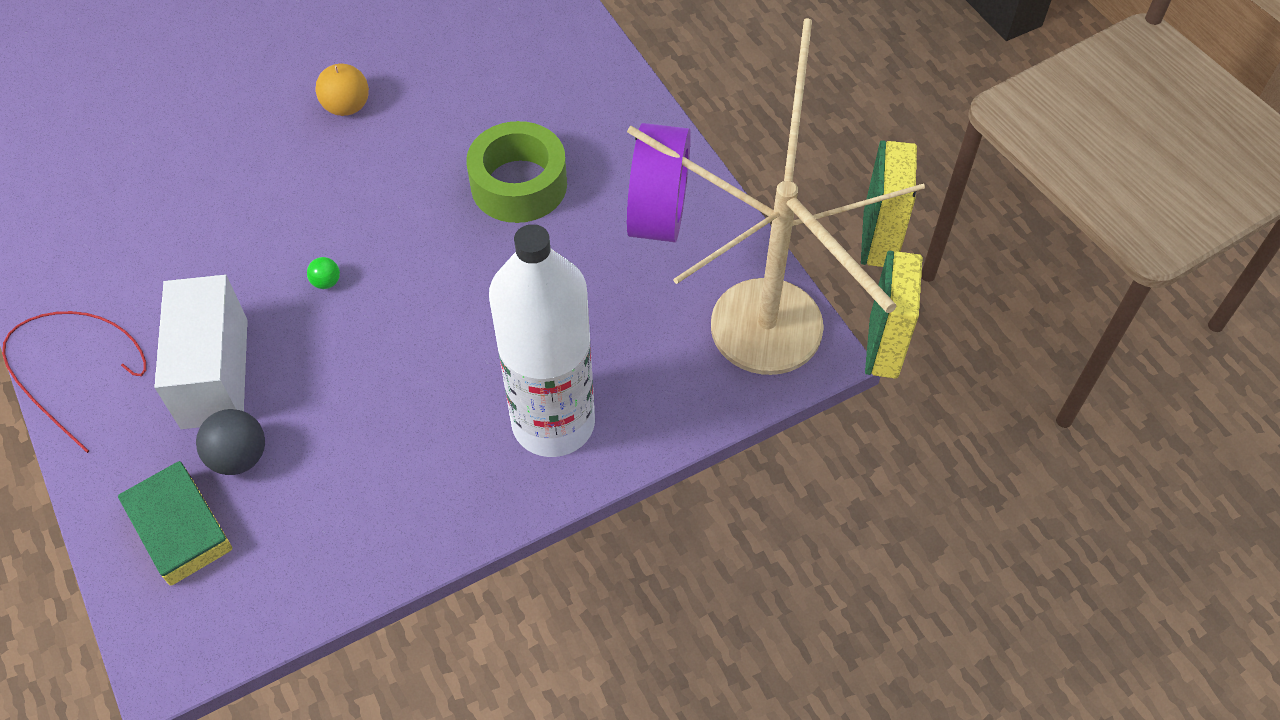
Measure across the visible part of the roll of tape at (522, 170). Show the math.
Real span ≈ 11.1 cm
Edges: (469, 178), (565, 165)
Apparent span = √((565 − 469)² + (178 − 165)²) = 97 px
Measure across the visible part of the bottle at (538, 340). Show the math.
Real span ≈ 8.5 cm
Edges: (497, 345), (589, 335)
Apparent span = √((589 − 497)² + (345 − 335)²) = 93 px
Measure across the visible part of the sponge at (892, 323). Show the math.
Real span ≈ 12.0 cm
Edges: (885, 376), (903, 252)
Apparent span = √((903 − 885)² + (376 − 252)²) = 125 px
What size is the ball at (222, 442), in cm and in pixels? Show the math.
Real span ≈ 6.5 cm
Edges: (196, 442), (264, 442)
Apparent span = 264 − 196 = 68 px
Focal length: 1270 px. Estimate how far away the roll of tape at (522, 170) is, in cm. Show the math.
Depth = focal length × real span / apparent span = 1270 × 11.1 / 97 = 145.3 cm
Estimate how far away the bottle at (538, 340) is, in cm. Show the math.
Depth = focal length × real span / apparent span = 1270 × 8.5 / 93 = 116.1 cm
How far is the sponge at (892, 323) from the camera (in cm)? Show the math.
Depth = focal length × real span / apparent span = 1270 × 12.0 / 125 = 121.9 cm
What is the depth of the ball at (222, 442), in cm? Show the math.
Depth = focal length × real span / apparent span = 1270 × 6.5 / 68 = 121.4 cm
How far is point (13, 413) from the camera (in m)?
2.275
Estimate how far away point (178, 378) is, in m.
1.260
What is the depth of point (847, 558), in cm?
212.5
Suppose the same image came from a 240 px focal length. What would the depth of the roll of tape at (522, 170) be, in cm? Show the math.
Depth = focal length × real span / apparent span = 240 × 11.1 / 97 = 27.5 cm
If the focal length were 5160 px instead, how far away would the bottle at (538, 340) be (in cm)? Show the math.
Depth = focal length × real span / apparent span = 5160 × 8.5 / 93 = 471.6 cm
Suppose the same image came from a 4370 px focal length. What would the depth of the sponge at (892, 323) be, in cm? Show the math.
Depth = focal length × real span / apparent span = 4370 × 12.0 / 125 = 419.5 cm
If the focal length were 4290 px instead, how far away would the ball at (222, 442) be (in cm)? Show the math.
Depth = focal length × real span / apparent span = 4290 × 6.5 / 68 = 410.1 cm
